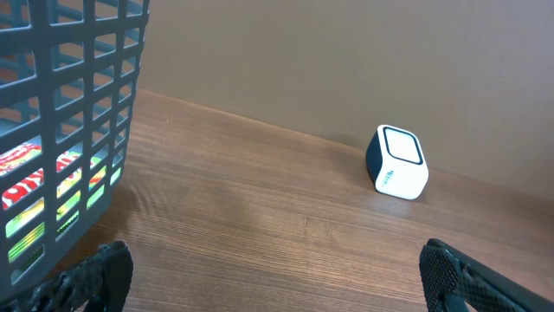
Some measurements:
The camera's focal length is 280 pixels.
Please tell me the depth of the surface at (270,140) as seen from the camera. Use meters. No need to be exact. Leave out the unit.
0.55
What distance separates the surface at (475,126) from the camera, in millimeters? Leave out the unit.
616
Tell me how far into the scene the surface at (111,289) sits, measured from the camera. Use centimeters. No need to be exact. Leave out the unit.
8
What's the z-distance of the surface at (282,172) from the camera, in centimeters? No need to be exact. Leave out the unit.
47
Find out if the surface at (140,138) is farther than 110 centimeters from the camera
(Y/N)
N
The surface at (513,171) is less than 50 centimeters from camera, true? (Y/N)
N
